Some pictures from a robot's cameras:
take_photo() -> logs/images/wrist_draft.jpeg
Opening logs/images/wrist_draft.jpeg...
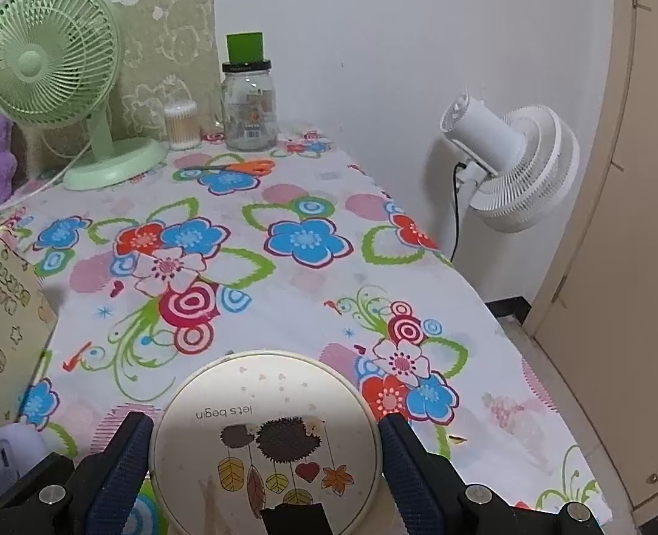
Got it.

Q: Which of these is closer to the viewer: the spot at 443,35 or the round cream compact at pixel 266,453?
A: The round cream compact at pixel 266,453
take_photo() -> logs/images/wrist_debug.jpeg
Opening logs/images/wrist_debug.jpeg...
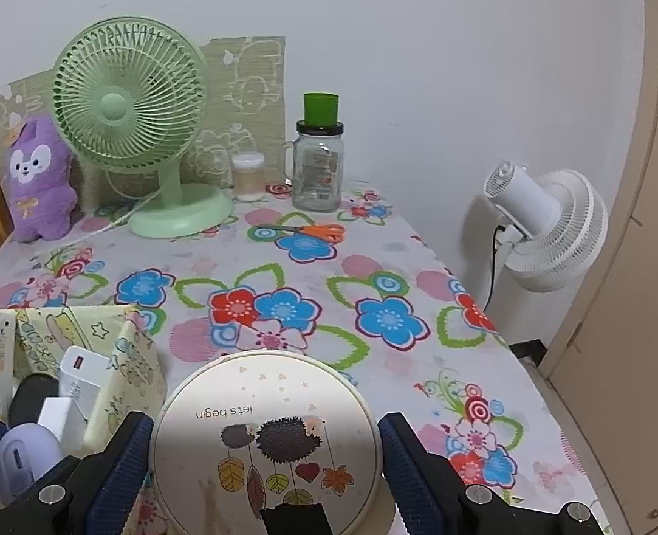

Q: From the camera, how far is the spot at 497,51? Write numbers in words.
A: Sixty-six centimetres
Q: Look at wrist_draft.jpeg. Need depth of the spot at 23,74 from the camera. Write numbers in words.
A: Thirty centimetres
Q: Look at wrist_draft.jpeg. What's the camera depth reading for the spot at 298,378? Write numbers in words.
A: Twelve centimetres
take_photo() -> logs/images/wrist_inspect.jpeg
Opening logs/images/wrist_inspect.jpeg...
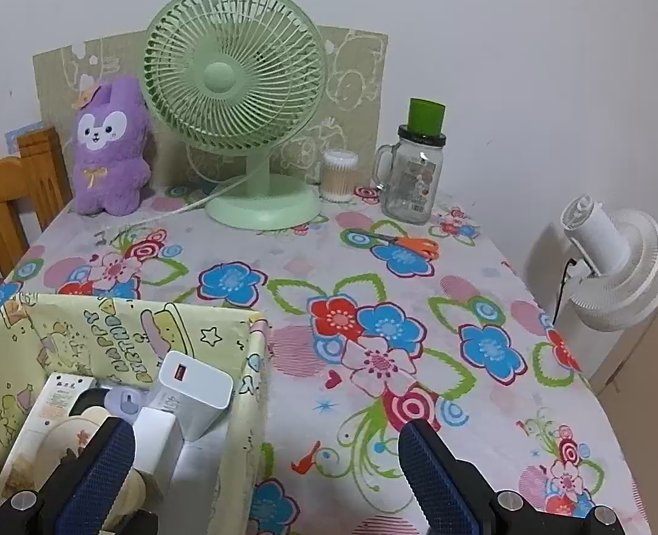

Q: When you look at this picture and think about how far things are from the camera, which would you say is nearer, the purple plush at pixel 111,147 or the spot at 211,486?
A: The spot at 211,486
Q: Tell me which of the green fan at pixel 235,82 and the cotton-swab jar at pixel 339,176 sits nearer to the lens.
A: The green fan
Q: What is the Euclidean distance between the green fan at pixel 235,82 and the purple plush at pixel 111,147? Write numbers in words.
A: Twenty-five centimetres
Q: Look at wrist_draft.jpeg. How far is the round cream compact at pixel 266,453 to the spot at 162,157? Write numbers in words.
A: Fifty-four centimetres
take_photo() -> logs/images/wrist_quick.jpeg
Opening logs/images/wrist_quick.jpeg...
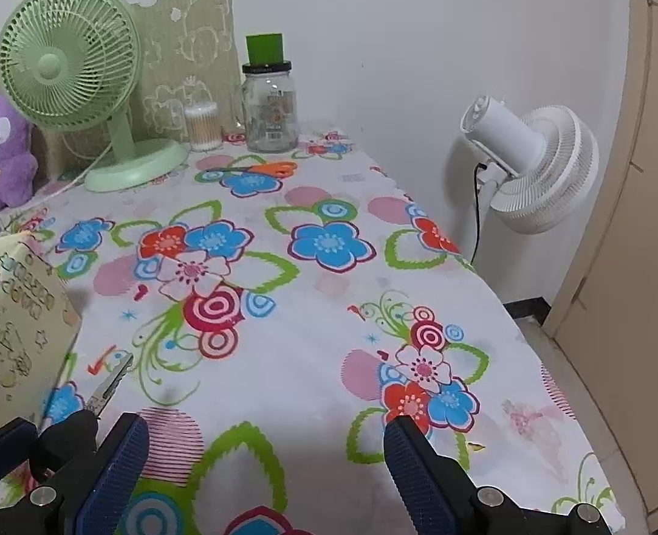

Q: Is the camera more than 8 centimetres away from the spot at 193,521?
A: Yes
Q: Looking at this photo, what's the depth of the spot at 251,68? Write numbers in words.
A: Forty-eight centimetres
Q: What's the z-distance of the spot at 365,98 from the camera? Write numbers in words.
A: Sixty-nine centimetres
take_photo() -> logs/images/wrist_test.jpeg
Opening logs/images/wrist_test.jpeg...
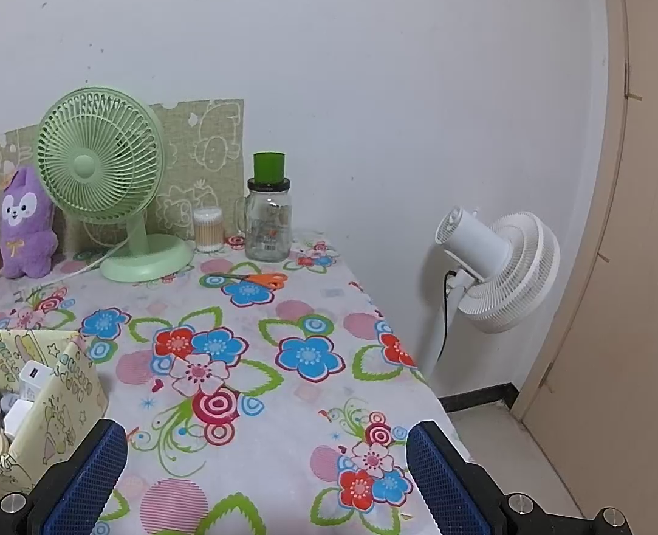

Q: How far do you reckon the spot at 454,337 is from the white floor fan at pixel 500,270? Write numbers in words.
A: Forty-two centimetres
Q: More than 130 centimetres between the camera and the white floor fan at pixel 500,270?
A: No
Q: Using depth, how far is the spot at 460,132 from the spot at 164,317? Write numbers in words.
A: Seventy-four centimetres
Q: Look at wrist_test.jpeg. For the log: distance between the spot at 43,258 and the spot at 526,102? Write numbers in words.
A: One hundred sixteen centimetres
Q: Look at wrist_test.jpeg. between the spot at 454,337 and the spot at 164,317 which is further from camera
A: The spot at 454,337
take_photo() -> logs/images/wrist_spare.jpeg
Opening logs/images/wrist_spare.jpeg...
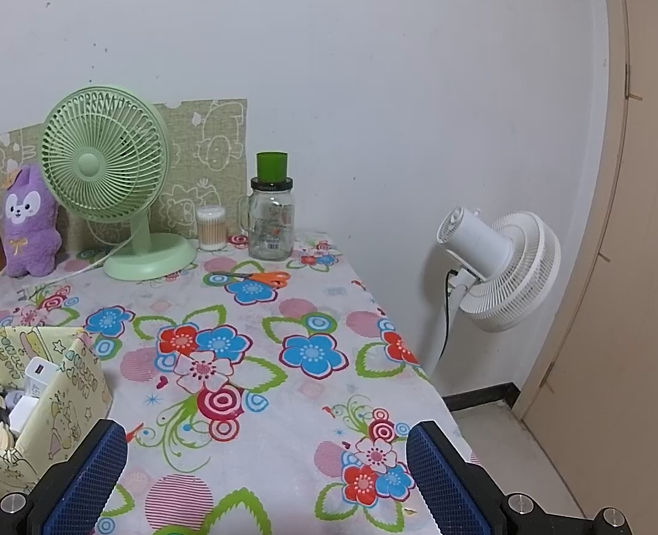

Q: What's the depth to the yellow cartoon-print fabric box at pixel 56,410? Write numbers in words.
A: Twenty-one centimetres
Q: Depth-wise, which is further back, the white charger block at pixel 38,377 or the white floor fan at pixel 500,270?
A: The white floor fan
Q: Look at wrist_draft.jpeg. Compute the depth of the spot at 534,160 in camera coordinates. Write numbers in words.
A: Sixty centimetres
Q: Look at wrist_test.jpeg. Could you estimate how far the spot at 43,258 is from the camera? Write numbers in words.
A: Fifty-five centimetres
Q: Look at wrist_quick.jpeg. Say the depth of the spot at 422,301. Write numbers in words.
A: Thirty centimetres
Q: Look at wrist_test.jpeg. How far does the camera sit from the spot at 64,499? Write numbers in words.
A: Six centimetres
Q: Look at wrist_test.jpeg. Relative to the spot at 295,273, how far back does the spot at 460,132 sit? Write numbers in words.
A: Eighteen centimetres
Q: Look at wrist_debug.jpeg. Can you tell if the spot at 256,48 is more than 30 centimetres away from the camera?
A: Yes
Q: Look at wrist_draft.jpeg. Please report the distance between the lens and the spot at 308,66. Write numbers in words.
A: Sixty-three centimetres
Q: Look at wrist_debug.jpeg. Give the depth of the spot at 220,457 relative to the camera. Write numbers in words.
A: Ten centimetres
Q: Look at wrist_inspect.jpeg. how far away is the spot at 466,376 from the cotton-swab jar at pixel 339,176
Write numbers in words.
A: Thirty-seven centimetres
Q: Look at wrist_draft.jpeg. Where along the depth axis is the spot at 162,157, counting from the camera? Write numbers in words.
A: Fifty-three centimetres
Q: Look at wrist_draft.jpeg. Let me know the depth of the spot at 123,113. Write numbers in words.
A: Fifty-six centimetres
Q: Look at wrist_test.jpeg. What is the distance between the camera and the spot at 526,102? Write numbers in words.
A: Eighty-two centimetres
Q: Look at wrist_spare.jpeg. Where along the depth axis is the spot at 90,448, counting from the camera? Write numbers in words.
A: Eight centimetres
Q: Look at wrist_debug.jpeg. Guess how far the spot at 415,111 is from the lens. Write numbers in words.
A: Seventy centimetres
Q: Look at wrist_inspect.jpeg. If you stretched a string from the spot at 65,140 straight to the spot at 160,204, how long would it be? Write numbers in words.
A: Twenty-four centimetres
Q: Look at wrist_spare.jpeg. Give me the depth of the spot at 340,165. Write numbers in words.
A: Seventy-seven centimetres
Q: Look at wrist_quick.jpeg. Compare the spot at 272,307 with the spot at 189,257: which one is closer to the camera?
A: The spot at 272,307
